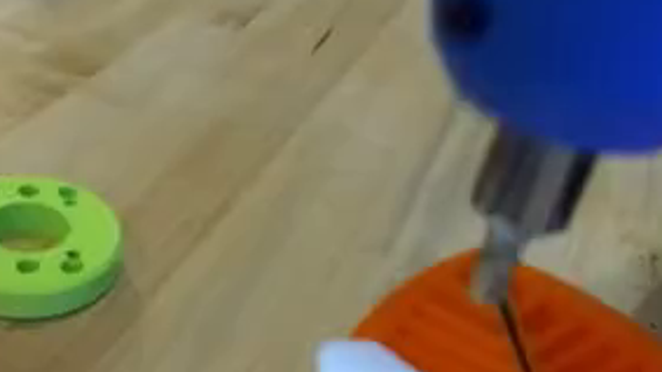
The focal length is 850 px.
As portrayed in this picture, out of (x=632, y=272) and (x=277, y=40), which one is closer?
(x=632, y=272)

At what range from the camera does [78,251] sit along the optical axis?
1.259 ft

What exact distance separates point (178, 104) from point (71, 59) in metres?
0.08

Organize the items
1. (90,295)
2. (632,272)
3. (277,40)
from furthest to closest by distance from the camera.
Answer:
(277,40) → (632,272) → (90,295)

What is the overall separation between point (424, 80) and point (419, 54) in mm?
48

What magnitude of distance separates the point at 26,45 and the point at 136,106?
9.9 centimetres

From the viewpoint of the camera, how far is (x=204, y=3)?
698 millimetres

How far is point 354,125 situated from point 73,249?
0.821 feet

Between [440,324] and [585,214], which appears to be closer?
[440,324]

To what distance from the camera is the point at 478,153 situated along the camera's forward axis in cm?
58.8

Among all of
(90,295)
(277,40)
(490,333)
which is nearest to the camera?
(490,333)

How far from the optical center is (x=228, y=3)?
2.325 feet

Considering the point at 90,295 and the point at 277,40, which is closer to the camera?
the point at 90,295

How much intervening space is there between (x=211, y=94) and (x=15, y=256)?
0.23m

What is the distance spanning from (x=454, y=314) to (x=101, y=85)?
0.45m

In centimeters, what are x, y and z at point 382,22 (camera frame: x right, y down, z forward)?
(4.3, -13.9, 74.7)

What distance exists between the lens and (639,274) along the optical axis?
20.01 inches

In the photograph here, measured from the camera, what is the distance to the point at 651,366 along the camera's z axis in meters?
0.14

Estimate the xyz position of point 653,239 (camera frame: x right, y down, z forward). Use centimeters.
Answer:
(20.1, 3.4, 54.5)

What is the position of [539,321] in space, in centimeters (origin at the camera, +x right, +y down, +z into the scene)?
(3.6, 2.3, 14.8)

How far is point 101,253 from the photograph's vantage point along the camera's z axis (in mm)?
386

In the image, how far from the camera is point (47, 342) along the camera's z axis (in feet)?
1.18

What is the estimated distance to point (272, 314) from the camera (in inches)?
16.00
